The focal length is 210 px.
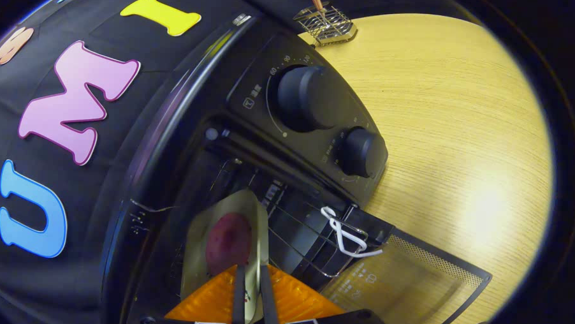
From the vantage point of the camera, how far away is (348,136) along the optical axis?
4.91 inches

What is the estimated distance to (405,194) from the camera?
178mm

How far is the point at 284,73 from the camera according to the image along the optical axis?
0.286 feet

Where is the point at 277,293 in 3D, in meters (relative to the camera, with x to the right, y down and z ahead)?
(-0.002, 0.079, 0.090)

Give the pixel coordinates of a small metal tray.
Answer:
(197,239)

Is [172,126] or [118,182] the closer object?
[172,126]

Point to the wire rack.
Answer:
(298, 232)

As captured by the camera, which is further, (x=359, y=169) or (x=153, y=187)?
(x=359, y=169)

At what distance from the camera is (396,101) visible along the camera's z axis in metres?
0.23

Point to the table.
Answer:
(445, 138)

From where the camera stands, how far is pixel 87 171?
0.36 metres

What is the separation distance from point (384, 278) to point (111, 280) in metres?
0.20

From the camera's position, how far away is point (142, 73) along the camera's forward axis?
0.44m

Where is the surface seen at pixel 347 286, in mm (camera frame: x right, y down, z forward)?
(63, 130, 158)

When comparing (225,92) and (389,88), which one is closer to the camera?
(225,92)

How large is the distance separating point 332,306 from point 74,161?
64.2 cm

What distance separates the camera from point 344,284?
16.0 cm

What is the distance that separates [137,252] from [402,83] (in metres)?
0.33

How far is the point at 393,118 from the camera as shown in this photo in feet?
0.74

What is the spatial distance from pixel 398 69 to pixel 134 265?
36.3cm

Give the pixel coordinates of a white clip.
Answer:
(347, 236)
